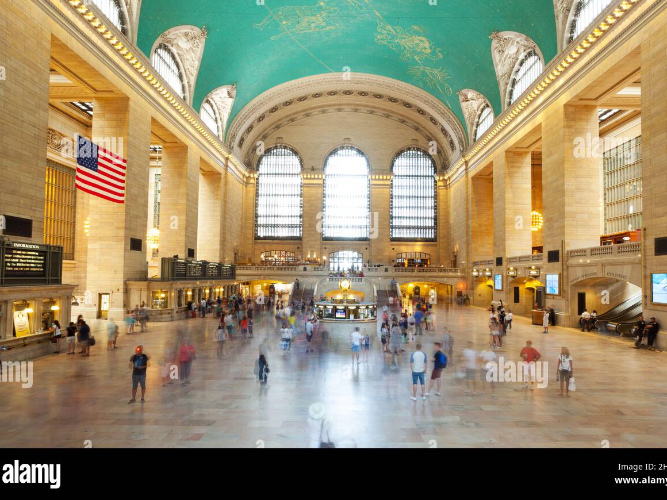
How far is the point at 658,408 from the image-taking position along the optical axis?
7.32m

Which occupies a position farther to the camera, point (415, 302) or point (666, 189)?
point (415, 302)

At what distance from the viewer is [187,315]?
2272cm

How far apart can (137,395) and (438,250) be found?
3966 centimetres

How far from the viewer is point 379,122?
145ft

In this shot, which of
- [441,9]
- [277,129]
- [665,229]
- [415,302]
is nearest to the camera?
[665,229]

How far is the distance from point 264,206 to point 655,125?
36.2 m

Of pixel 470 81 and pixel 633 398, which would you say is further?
pixel 470 81

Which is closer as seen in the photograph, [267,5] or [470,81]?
[267,5]

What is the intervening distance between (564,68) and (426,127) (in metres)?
23.6

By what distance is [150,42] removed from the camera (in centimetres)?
2152

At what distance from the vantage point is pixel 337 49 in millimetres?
32697

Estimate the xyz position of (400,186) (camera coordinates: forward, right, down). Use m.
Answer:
(45.23, 7.17, -6.77)

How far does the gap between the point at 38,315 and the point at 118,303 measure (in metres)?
7.93

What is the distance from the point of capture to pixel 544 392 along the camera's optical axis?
27.4ft

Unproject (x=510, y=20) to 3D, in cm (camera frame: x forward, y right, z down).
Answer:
(2292, 965, -1249)

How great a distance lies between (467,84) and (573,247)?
16.4 meters

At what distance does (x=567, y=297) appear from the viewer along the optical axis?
19786 mm

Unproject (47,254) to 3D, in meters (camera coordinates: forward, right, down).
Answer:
(12.82, -8.40, 0.13)

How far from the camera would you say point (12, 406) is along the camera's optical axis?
24.4ft

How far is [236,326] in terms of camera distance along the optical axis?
1722 centimetres

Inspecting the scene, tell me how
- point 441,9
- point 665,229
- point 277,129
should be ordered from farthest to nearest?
point 277,129 > point 441,9 > point 665,229

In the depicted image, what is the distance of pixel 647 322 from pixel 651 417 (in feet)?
30.1
